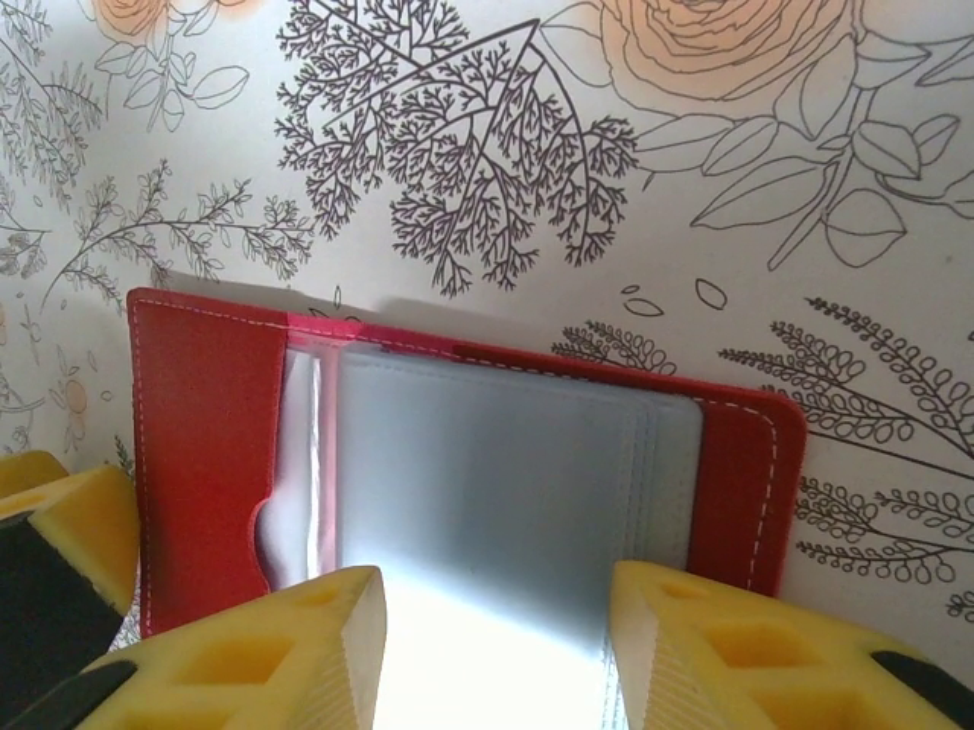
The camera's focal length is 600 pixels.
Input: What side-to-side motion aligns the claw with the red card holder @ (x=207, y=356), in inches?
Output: 2.7 in left
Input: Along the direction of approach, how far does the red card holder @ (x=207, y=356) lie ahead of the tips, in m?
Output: 0.060 m
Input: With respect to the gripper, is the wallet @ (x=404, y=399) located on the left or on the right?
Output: left
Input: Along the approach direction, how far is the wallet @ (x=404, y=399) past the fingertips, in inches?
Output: 1.1 in
